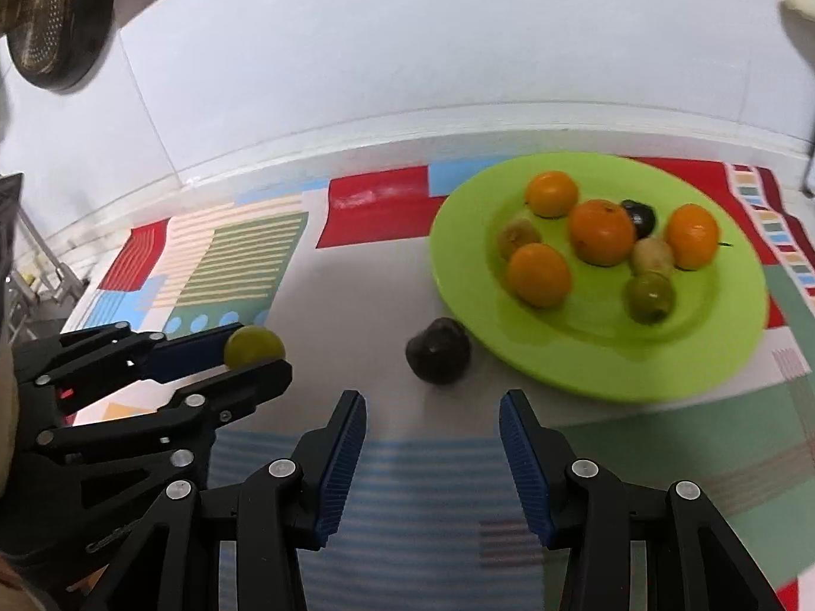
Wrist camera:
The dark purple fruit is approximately 3.0 cm in width.
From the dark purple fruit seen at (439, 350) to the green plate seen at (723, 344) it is 14.3 cm.
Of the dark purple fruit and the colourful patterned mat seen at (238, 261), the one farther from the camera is the colourful patterned mat.
